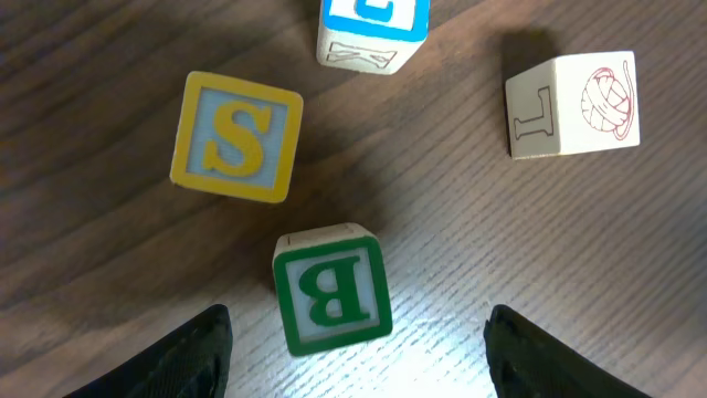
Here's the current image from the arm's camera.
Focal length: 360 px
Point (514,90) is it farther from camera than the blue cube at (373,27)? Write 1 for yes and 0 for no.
1
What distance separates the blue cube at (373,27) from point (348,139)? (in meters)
around 0.040 m
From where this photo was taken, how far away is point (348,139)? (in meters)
around 0.127 m
